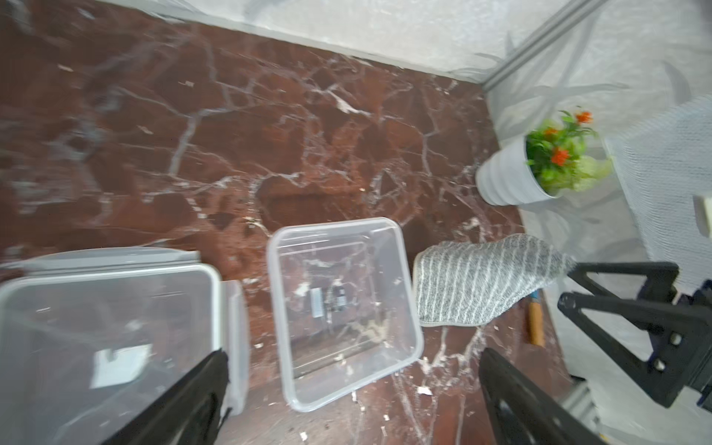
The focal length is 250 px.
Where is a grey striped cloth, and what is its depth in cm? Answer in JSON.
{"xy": [471, 280], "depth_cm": 36.0}
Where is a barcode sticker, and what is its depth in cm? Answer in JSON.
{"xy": [317, 302], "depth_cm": 34.1}
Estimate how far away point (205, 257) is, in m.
0.29
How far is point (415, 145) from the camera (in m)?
0.50
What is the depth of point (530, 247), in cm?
31.0
